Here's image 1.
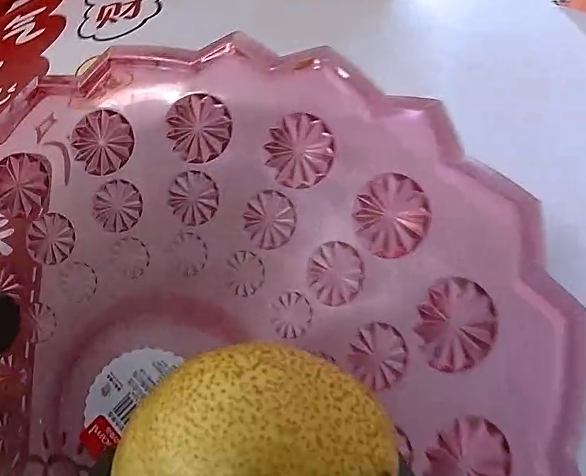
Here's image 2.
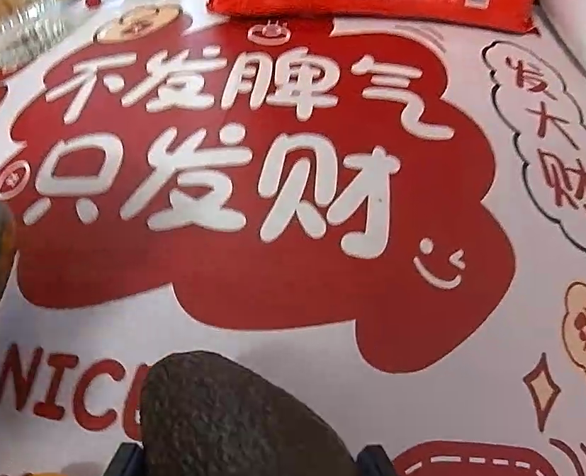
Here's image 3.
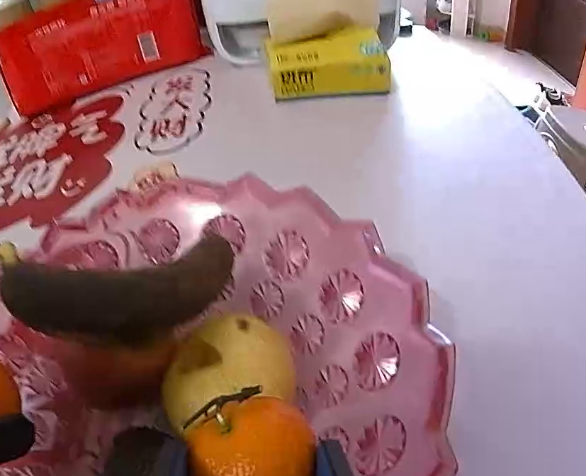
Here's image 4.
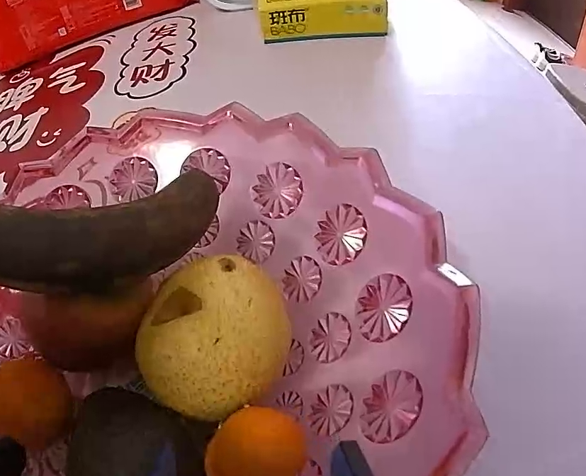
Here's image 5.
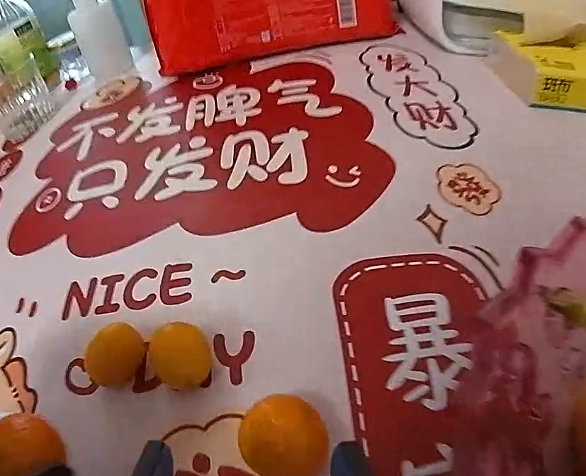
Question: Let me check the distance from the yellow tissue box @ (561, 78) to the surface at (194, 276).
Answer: 39 cm.

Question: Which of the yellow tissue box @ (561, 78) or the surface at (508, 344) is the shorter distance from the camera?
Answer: The surface at (508, 344).

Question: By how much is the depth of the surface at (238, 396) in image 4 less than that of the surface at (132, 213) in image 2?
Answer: 6 cm.

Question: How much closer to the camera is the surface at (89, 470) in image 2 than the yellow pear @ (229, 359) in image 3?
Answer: 5 cm.

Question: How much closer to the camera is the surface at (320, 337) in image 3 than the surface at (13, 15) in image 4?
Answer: 21 cm.

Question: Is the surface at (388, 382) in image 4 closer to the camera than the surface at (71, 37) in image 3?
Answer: Yep.

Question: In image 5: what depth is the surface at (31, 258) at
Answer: 30 cm.

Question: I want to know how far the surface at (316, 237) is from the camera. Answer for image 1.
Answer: 16 cm.

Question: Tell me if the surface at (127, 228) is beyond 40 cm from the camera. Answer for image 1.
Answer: Nope.

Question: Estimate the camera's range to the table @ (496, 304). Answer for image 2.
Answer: 18 cm.

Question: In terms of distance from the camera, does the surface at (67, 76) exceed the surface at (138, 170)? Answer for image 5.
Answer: Yep.

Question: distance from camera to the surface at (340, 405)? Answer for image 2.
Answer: 16 cm.

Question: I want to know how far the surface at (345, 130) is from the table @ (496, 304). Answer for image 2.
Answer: 13 cm.

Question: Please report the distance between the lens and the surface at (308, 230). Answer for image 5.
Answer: 28 cm.

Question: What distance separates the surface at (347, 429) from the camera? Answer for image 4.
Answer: 16 cm.

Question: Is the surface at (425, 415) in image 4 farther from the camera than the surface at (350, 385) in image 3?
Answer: Nope.

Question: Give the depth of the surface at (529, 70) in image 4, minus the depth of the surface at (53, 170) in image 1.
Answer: 23 cm.

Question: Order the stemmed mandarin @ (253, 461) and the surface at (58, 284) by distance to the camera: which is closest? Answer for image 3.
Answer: The stemmed mandarin @ (253, 461).

